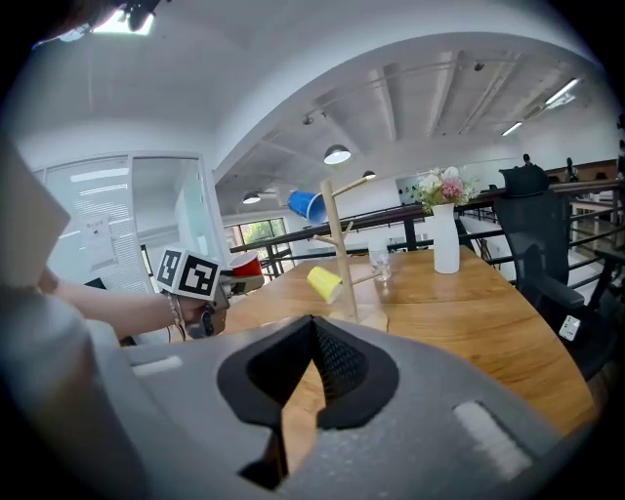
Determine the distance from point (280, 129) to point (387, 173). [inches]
163.7 inches or so.
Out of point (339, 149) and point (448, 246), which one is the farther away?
Point (339, 149).
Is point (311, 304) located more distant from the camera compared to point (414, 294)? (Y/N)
Y
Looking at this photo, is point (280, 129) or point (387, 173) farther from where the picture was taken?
That would be point (387, 173).
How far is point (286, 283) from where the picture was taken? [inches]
Looks like 28.3 inches.
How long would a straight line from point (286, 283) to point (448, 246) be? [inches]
Estimated: 27.3 inches.
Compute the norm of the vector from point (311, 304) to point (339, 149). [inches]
Around 101.5 inches, point to point.
